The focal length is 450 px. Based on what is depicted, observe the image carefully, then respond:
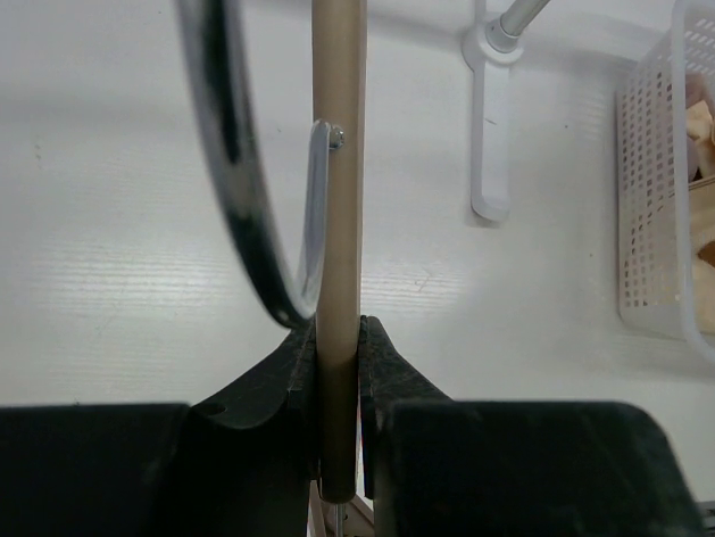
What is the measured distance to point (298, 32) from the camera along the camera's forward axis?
0.405 meters

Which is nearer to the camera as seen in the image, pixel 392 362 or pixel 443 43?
pixel 392 362

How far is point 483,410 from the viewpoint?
3.5cm

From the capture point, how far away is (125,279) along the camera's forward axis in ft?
1.102

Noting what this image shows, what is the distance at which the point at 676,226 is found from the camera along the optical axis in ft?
1.223

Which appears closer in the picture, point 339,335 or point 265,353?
point 339,335

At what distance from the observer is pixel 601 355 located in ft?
1.490

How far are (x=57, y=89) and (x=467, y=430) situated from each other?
416 mm

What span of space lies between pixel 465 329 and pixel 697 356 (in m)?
0.296

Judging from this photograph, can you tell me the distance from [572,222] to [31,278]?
48.8 centimetres

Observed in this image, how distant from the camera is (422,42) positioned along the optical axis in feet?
1.450

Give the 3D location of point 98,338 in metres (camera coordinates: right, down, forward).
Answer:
(-0.191, 0.052, 0.325)

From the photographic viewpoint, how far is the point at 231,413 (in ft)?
0.235

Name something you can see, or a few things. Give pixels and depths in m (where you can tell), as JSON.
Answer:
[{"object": "small metal clip", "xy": [318, 200], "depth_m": 0.097}, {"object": "hanger", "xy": [337, 166]}]

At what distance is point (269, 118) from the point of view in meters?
0.386

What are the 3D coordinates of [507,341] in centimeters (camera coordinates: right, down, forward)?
(14.4, 7.1, 42.4)

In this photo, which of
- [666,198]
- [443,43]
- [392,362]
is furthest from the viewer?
[443,43]

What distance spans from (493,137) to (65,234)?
1.242 ft
